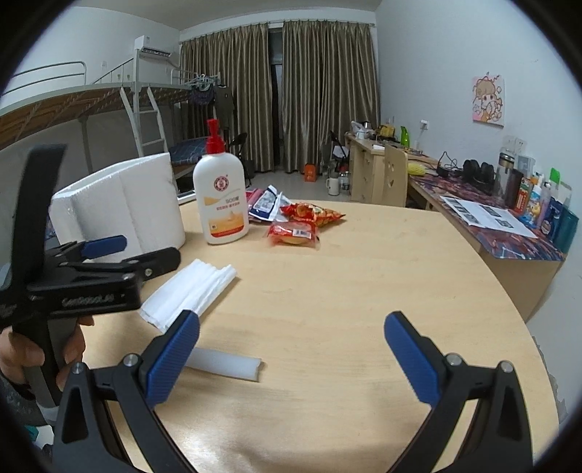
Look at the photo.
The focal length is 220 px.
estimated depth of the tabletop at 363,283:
27 centimetres
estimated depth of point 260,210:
40 centimetres
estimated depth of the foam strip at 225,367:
17 centimetres
